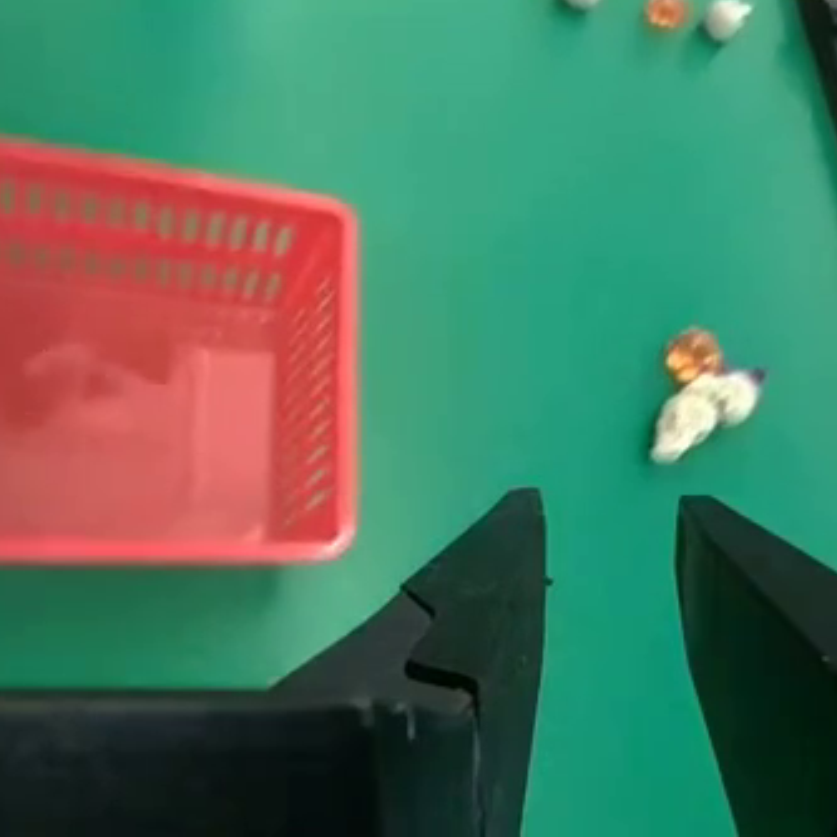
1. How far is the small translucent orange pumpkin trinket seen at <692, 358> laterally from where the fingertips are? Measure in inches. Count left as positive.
-2.3
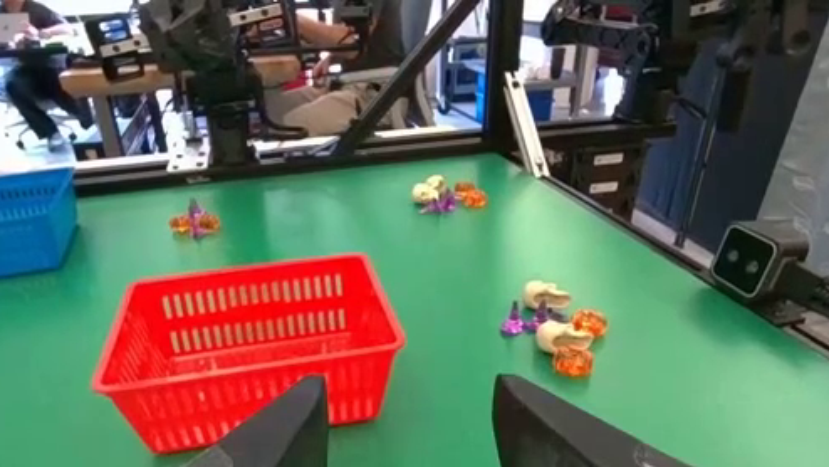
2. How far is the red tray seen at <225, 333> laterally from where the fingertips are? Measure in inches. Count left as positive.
+4.1
